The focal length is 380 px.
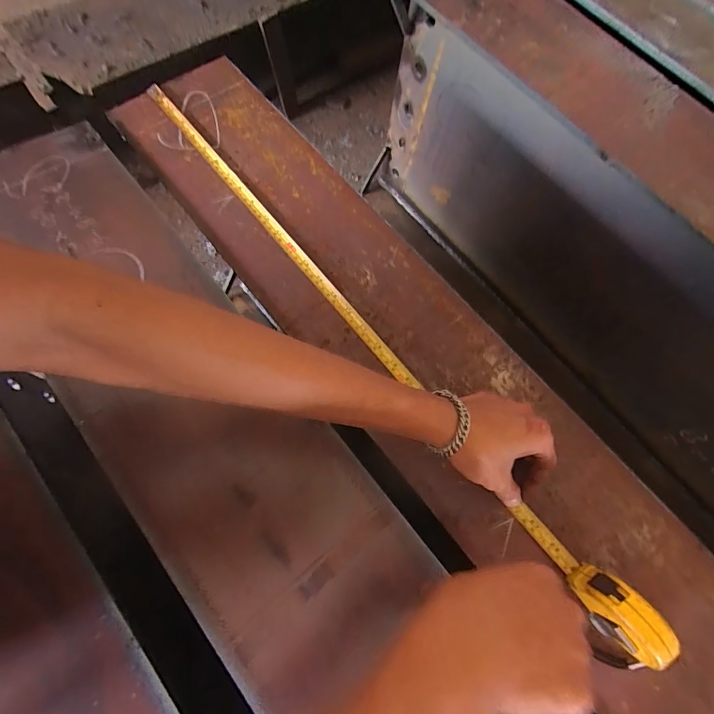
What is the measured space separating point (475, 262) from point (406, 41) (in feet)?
1.668

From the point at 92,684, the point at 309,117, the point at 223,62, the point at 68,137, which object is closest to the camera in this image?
the point at 92,684

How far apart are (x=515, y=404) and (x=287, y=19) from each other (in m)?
1.691

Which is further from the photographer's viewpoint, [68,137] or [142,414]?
[68,137]

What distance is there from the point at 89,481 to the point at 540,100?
2.826ft

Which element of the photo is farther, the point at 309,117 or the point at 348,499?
the point at 309,117

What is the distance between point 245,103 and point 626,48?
0.558 metres

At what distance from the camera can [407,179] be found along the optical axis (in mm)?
1062

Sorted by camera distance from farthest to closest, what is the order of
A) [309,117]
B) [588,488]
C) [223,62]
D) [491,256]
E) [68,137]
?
[309,117], [491,256], [223,62], [68,137], [588,488]

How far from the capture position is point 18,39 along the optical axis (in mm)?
915

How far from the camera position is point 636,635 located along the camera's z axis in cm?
28.4

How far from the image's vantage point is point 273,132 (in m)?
0.477

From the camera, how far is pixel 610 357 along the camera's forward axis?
875mm

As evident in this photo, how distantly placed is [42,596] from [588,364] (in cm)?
104.2

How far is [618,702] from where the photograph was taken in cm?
31.6

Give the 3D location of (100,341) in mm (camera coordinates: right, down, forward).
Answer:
(-132, -8, 189)

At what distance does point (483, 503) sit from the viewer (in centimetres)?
36.4

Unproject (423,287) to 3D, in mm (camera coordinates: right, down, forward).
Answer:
(75, -77, 430)

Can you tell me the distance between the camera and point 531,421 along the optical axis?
314 millimetres

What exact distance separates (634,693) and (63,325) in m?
0.502

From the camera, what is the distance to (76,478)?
55.0cm

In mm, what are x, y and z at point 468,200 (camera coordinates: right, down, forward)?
(269, -375, 931)
